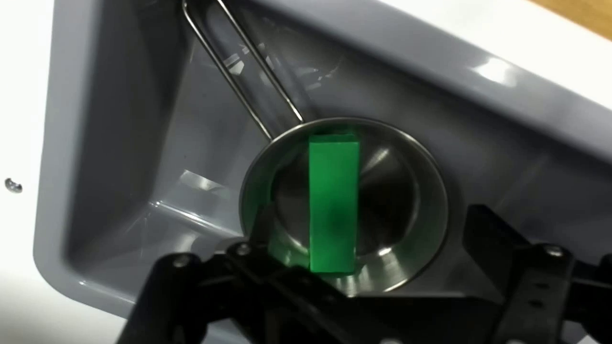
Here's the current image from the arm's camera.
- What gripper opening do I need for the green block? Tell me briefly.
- Approximately 28mm.
